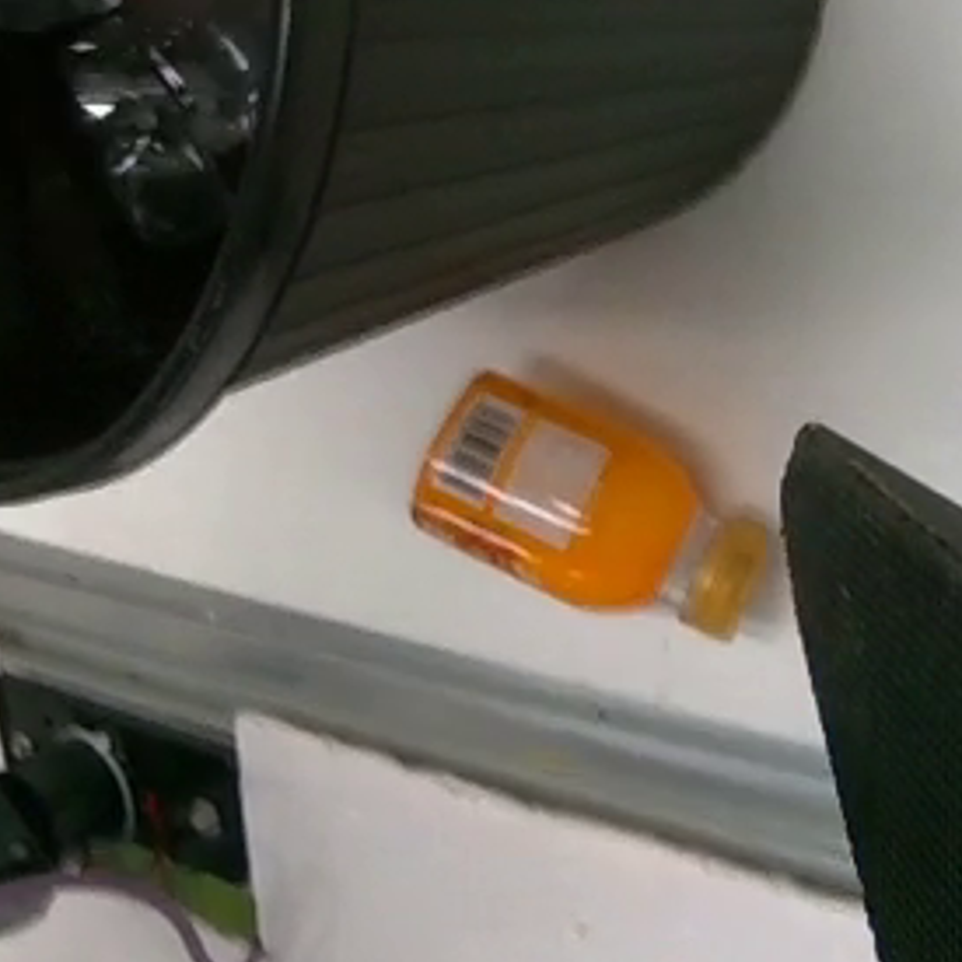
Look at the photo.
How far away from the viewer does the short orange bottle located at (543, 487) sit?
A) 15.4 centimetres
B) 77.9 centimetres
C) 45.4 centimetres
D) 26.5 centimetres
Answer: C)
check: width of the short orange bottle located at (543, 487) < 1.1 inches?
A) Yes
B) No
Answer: B)
